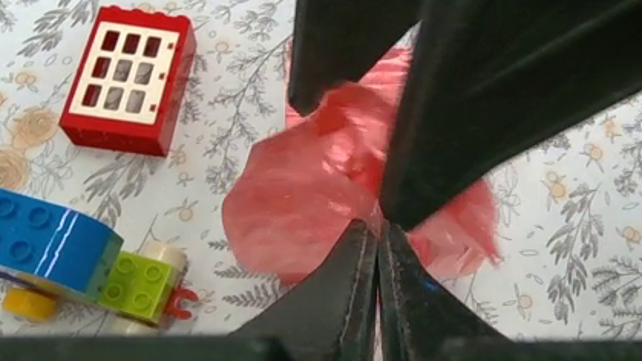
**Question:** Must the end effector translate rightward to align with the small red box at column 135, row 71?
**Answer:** no

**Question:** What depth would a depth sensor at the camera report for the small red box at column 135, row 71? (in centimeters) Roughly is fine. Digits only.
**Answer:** 40

